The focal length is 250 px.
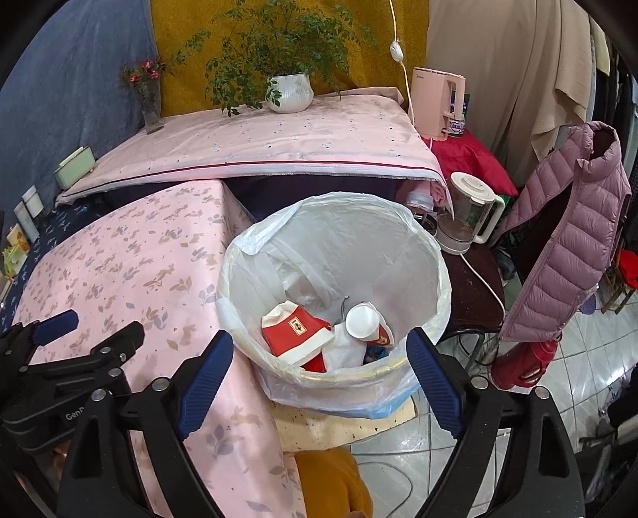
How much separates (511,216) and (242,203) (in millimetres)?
835

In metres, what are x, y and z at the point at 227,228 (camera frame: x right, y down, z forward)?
(-0.154, -0.066, 0.385)

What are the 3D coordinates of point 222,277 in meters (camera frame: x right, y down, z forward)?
(-0.104, 0.010, 0.248)

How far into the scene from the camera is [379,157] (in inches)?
15.79

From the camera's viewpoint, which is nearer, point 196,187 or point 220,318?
point 220,318

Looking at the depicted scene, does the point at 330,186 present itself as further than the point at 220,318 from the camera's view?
Yes

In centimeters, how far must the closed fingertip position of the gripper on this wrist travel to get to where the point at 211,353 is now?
6.2

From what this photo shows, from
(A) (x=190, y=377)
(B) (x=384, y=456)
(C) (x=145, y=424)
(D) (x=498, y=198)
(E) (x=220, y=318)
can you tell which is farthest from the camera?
(B) (x=384, y=456)

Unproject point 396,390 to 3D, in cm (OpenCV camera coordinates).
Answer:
(7.2, 11.7, 20.7)

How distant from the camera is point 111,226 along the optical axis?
38.0 centimetres

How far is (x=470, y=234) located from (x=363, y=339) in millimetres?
495

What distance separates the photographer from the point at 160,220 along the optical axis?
0.369m

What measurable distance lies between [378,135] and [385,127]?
9.2cm

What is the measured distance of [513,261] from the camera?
612 millimetres

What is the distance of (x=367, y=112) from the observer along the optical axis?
666 millimetres

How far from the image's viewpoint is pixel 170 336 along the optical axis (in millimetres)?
219

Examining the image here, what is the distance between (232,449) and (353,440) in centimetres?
27.2

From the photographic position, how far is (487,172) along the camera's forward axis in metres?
0.611

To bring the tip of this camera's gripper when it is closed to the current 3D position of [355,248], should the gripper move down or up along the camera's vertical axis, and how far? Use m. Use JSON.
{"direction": "up", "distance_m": 0.067}

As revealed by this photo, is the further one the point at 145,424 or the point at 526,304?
the point at 526,304

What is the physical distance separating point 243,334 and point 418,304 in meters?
0.219

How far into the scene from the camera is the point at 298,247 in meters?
0.360

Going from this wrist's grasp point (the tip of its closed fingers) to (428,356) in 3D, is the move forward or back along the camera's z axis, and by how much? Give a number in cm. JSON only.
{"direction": "back", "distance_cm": 4.3}

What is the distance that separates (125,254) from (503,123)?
1309 millimetres

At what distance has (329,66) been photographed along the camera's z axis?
57.2 cm

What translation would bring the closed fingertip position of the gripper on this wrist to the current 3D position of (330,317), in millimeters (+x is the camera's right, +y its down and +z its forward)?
(18, 62, 351)

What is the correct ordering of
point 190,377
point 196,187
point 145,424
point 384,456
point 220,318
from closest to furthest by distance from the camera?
point 145,424
point 190,377
point 220,318
point 196,187
point 384,456
